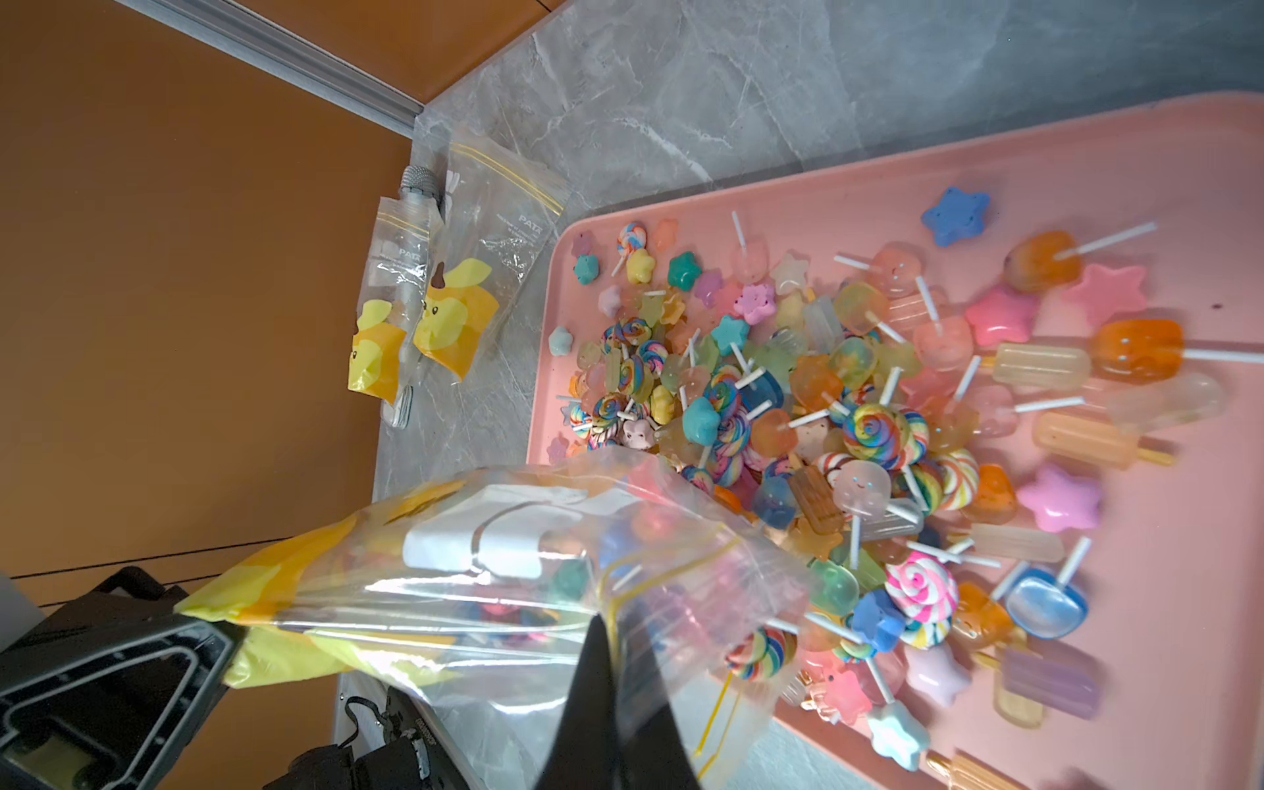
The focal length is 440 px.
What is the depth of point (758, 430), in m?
0.223
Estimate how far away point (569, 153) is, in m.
0.404
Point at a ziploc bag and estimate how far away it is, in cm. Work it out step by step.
Position in the image: (507, 199)
Edge pixels: (424, 354), (516, 154)
Apparent size = √((516 - 424)² + (354 - 154)²) = 220 px
True size ≈ 19.5 cm
Depth = focal length × true size / apparent size = 440 × 19.5 / 220 = 39.0 cm
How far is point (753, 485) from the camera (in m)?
0.232
